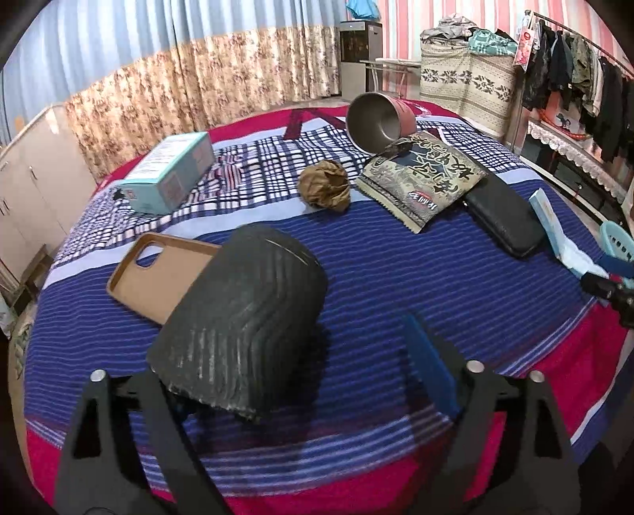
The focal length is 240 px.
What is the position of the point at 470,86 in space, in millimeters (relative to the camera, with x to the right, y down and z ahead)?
(1152, -1237, 1240)

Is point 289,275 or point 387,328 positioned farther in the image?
point 387,328

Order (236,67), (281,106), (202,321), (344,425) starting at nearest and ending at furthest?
1. (202,321)
2. (344,425)
3. (236,67)
4. (281,106)

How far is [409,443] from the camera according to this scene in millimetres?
87

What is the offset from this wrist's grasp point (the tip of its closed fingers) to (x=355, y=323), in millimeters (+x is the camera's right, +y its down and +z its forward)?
(23, 7, 8)

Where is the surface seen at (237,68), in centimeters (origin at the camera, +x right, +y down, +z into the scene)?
(-73.8, -171.6, 173.2)

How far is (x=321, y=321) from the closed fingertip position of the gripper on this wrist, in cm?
1.3

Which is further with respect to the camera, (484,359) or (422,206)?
(422,206)

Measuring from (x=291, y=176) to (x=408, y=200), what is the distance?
0.13 m

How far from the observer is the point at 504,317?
127mm

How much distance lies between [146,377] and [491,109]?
82.99 inches

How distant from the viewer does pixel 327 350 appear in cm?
12.9

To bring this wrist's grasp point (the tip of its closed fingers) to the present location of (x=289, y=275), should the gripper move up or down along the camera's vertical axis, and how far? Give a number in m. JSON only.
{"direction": "up", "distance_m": 0.026}

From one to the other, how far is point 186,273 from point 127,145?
2.17 m

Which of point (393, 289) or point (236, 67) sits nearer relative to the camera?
point (393, 289)

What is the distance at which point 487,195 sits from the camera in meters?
0.19

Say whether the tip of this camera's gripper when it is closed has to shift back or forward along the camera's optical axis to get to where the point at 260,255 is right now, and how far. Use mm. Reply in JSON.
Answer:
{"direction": "back", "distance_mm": 35}

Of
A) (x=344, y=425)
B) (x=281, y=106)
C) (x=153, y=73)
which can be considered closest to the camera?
(x=344, y=425)

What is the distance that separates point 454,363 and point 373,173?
19.3cm

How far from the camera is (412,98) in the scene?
1.94 m

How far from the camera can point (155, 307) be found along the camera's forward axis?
0.498ft

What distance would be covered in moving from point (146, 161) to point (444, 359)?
12.50 inches

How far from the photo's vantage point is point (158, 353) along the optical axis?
0.07 metres

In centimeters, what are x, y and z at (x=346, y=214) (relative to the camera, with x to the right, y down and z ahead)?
(2.5, -3.2, 20.7)

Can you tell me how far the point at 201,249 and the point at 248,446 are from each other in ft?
0.49

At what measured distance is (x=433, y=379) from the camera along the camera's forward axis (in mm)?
74

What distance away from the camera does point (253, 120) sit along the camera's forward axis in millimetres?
349
